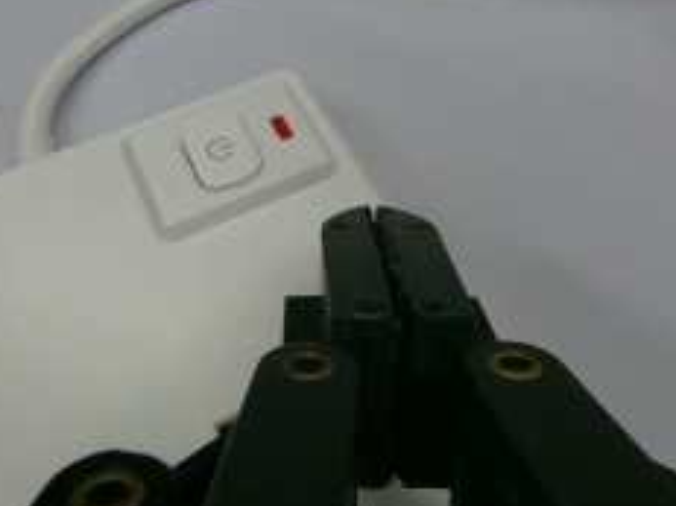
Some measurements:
width of the power button?
1.3 cm
what is distance between the power strip @ (124, 255) and the power button @ (220, 153)
[A] 1.4 cm
[B] 2.8 cm
[C] 0.4 cm
[D] 0.7 cm
B
Depth estimate for the power strip, please.
[A] 12.0 cm
[B] 50.4 cm
[C] 24.6 cm
[D] 103.2 cm
A
